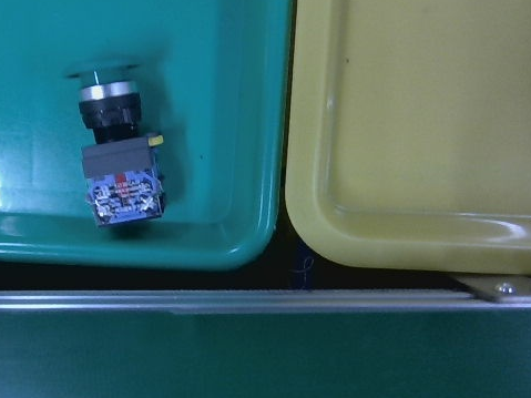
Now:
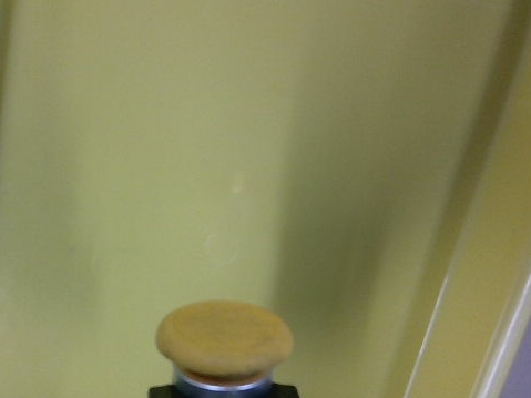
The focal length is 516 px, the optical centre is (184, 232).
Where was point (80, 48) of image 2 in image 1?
out of view
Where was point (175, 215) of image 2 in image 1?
out of view
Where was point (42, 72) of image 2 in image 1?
out of view
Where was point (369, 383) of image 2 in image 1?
out of view
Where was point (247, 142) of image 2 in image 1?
out of view
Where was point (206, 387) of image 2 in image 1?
out of view
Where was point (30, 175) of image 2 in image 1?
out of view
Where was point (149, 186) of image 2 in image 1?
out of view
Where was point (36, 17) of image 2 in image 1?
out of view
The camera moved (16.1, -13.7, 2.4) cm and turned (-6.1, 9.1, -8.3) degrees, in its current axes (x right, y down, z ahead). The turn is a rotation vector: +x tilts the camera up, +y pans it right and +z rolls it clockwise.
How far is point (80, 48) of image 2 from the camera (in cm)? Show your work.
In image 1: out of view, so can't triangulate
Depth by eye ≈ 20.4 cm
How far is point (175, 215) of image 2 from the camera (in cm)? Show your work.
In image 1: out of view, so can't triangulate
Depth by eye ≈ 22.3 cm
